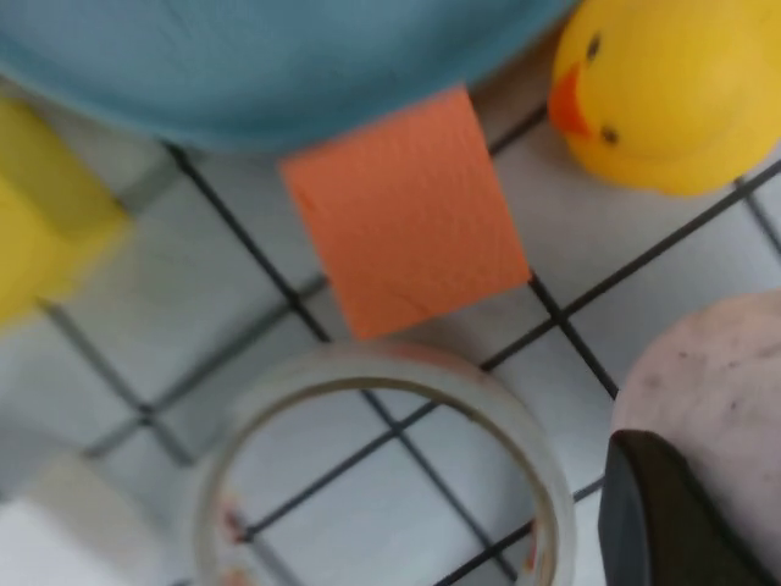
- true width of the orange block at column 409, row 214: 37 mm
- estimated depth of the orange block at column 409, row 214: 143 mm
